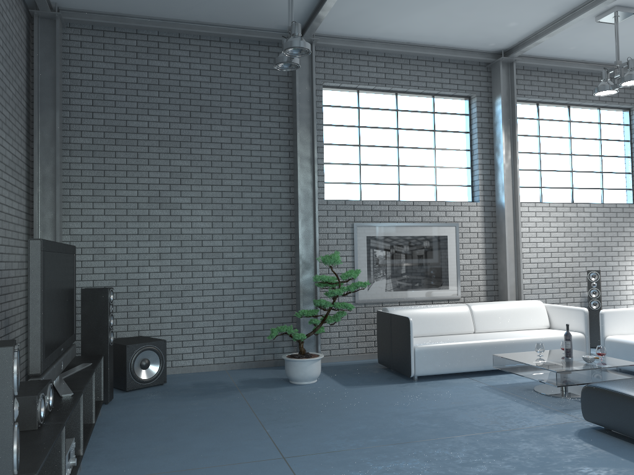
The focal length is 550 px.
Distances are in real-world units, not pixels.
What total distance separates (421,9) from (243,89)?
7.32 feet

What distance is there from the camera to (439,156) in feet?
24.7

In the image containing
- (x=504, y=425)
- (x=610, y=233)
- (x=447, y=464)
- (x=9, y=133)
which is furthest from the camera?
(x=610, y=233)

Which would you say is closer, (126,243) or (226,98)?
(126,243)

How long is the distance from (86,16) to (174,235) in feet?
8.37

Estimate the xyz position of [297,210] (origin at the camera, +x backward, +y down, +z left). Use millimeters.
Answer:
(-6461, -317, 230)

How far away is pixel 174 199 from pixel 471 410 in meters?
3.89

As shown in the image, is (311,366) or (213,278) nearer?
(311,366)

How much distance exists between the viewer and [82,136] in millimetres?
6066

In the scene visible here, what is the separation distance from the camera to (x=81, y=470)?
133 inches

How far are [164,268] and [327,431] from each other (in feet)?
10.0

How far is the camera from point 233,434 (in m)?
4.02

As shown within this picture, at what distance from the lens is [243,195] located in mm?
6544

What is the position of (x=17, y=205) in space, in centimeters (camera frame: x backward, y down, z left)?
(-528, -31, 288)

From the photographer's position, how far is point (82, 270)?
6.00 meters

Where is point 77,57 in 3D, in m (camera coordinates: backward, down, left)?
(-6.09, -2.00, 2.65)

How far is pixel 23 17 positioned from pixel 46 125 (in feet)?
3.58

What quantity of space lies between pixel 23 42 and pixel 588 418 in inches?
242

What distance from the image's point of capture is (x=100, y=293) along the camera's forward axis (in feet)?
16.3

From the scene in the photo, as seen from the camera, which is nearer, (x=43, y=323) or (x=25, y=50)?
(x=43, y=323)

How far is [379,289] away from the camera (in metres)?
6.97

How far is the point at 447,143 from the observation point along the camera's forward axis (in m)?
7.58

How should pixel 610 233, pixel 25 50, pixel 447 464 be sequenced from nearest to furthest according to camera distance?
pixel 447 464, pixel 25 50, pixel 610 233
